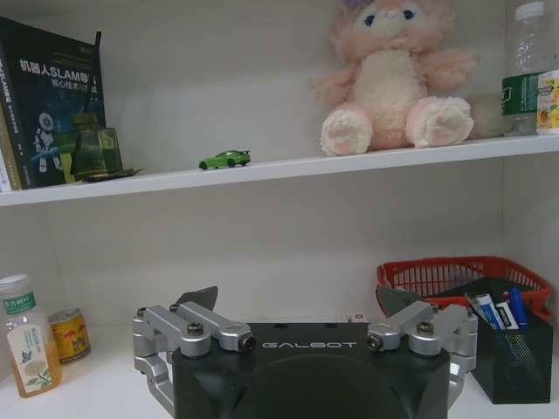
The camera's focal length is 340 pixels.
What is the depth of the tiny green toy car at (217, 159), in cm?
52.0
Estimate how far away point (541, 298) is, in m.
0.510
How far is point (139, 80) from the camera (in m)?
0.685
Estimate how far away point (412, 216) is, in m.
0.682
